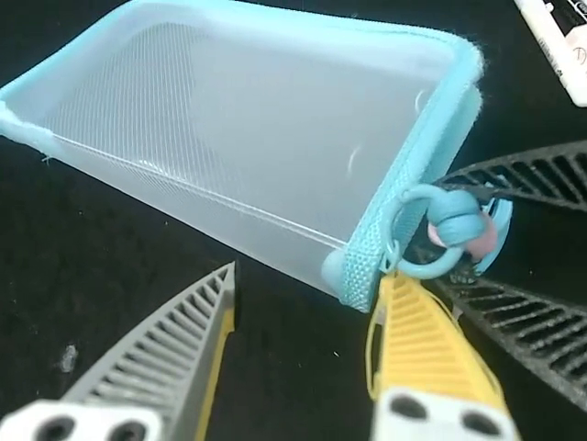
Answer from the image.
Q: If you measured from the camera, would the surface at column 258, row 130 or the surface at column 494, row 148 be closer?
A: the surface at column 258, row 130
Q: For this image, determine the depth of the surface at column 317, row 294.
A: 21.3 cm
Q: hey which is further back, the surface at column 351, row 262 or the surface at column 491, row 65
A: the surface at column 491, row 65
Q: Need depth of the surface at column 116, row 140 from the camera.
A: 19.5 cm
Q: I need to know if the surface at column 350, row 285 is closer than 5 cm to the camera.
A: nope
Q: Measure the straight-line distance from the surface at column 494, row 148 to the surface at column 317, row 294.
A: 13.3 cm
